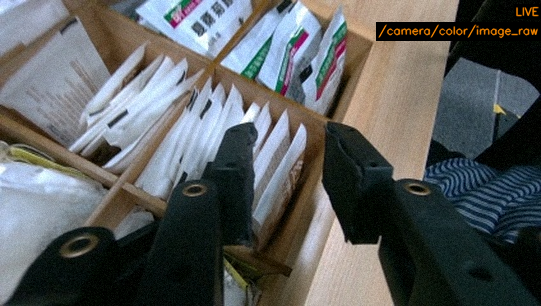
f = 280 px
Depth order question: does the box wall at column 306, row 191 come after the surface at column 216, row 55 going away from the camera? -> no
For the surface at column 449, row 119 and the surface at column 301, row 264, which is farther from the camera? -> Probably the surface at column 449, row 119.
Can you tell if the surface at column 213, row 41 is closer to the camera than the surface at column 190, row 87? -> no
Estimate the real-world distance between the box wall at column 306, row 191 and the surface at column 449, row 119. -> Best guess: 1272 millimetres.
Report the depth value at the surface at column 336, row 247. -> Somewhere near 184 millimetres.
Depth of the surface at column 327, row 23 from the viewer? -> Roughly 167 millimetres from the viewpoint.
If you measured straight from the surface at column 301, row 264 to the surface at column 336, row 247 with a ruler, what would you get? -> Just about 89 millimetres.
